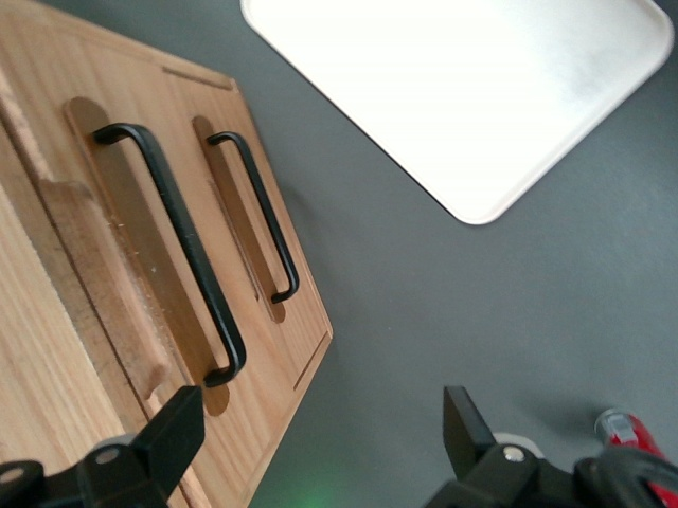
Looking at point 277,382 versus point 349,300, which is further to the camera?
point 349,300

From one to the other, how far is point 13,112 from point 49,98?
2.3 cm

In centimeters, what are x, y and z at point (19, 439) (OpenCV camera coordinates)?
(-17.9, 10.2, 22.3)

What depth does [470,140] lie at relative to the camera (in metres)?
0.450

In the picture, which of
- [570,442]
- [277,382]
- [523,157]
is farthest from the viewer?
[570,442]

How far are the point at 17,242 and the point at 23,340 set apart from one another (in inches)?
2.04

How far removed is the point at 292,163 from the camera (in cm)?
50.0

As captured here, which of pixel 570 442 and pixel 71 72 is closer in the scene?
pixel 71 72

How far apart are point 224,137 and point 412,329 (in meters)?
0.323

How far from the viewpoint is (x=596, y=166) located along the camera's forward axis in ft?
1.421

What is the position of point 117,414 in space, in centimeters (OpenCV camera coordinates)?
(-11.4, 8.0, 20.3)

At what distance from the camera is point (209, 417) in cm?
25.7

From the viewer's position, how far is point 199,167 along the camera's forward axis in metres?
0.348

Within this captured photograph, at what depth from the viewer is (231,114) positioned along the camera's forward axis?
17.49 inches

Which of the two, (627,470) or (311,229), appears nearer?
(627,470)

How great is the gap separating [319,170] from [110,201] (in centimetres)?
29.4

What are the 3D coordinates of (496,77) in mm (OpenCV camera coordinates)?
(161, -188, 430)

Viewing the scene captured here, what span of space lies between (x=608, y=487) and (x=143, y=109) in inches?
12.88

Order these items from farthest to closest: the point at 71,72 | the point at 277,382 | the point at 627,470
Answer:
the point at 277,382
the point at 71,72
the point at 627,470

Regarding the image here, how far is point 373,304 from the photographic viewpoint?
52.7 centimetres

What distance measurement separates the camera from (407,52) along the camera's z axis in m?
0.441

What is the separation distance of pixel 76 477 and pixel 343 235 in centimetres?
42.8

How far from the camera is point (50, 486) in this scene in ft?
0.315
